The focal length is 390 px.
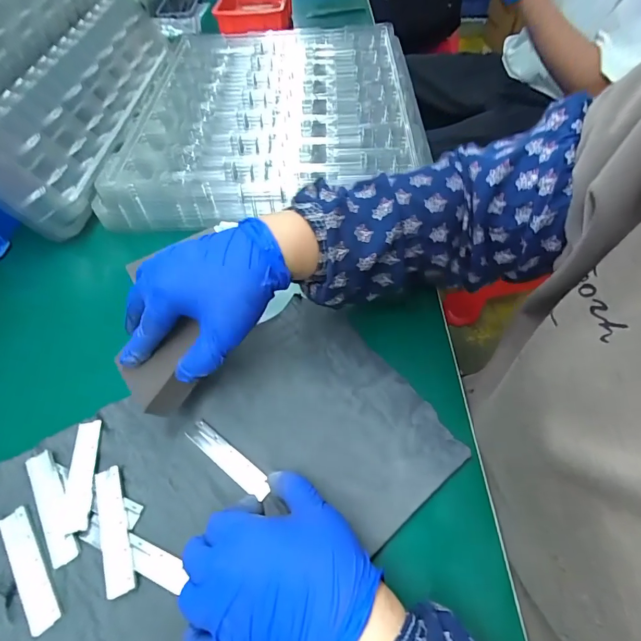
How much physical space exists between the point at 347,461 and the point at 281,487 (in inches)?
2.23

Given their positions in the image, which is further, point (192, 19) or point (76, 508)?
point (192, 19)

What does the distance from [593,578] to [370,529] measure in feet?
0.42

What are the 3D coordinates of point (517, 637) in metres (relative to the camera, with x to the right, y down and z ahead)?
(0.120, 0.192, 0.236)

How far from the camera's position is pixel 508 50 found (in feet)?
2.93

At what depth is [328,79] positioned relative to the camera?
0.59m

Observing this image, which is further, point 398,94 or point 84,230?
point 398,94

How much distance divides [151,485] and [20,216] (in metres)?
0.32

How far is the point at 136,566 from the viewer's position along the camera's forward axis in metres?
0.26

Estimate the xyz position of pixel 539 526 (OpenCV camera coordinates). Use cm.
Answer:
(12.7, 11.9, 22.6)

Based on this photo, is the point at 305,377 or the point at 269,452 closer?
the point at 269,452

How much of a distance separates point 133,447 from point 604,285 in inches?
13.15

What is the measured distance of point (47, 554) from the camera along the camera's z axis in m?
0.26

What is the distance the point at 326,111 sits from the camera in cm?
54.6

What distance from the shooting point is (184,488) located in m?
0.29

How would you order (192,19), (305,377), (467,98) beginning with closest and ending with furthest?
(305,377)
(192,19)
(467,98)

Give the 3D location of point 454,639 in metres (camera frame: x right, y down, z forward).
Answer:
(0.069, 0.163, 0.200)

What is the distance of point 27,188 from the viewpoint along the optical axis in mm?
396

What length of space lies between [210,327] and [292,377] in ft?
0.35

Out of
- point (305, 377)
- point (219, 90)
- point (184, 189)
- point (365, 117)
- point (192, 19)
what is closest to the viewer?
point (305, 377)

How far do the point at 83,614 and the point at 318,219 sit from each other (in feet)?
0.96

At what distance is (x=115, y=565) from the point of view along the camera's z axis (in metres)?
0.25

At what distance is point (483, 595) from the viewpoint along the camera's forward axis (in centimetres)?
24.9
